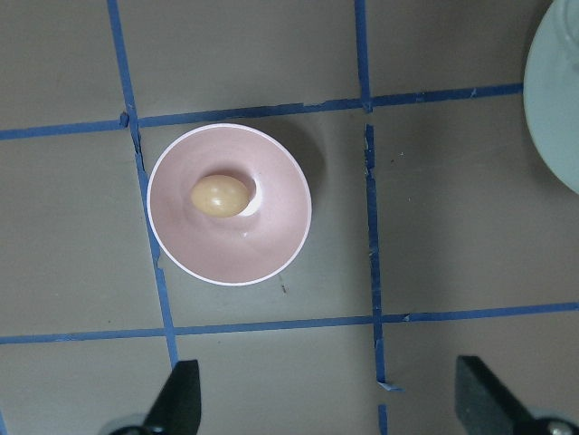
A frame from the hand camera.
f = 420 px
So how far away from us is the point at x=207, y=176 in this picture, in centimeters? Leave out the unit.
42.2

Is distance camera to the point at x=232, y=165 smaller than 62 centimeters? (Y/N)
Y

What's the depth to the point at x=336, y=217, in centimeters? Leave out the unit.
44.1

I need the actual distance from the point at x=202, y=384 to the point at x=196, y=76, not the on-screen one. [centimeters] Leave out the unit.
35.0

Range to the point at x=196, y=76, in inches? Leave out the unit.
16.0

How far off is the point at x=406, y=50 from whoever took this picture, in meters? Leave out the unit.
0.396

